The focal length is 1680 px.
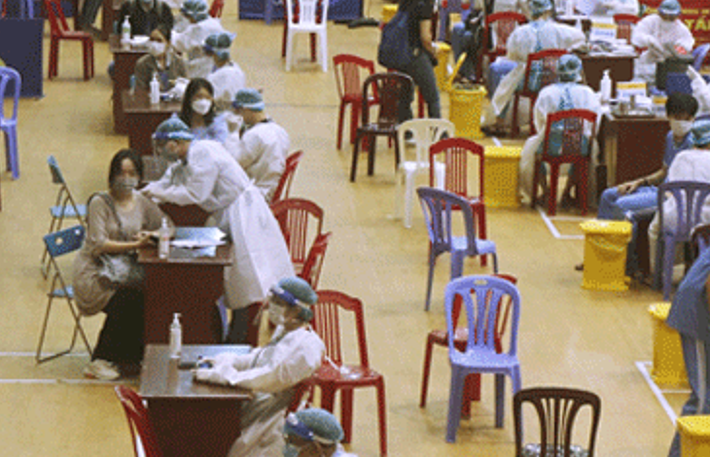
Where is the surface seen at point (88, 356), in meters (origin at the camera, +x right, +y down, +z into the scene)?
(-1.85, 0.89, 11.62)

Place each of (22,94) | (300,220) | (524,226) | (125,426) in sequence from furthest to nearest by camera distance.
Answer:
(22,94)
(524,226)
(300,220)
(125,426)

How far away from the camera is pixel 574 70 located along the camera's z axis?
49.9 feet

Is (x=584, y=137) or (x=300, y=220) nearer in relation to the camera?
(x=300, y=220)

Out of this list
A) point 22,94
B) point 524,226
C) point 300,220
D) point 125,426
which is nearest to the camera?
point 125,426

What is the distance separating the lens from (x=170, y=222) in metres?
11.6

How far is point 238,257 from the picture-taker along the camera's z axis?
35.8 ft

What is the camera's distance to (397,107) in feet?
54.3

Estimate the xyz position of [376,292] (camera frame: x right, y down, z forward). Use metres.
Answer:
(0.16, 0.50, 13.11)

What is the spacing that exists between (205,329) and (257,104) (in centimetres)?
271

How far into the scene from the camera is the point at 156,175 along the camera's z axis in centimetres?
1272

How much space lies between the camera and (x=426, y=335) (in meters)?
12.0

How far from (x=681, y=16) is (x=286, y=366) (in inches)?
508

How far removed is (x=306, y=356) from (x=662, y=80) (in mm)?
8570

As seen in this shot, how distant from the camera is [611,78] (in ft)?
55.3

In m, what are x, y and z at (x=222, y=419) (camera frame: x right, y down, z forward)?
(-0.69, 1.00, 8.78)

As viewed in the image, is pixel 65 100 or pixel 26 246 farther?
pixel 65 100

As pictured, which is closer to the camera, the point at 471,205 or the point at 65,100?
the point at 471,205

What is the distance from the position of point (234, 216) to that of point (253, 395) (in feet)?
7.92

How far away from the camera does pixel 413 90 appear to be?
1636 centimetres

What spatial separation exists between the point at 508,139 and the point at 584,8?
2149 mm

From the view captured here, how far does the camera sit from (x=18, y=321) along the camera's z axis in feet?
40.1

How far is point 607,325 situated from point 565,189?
3.35m
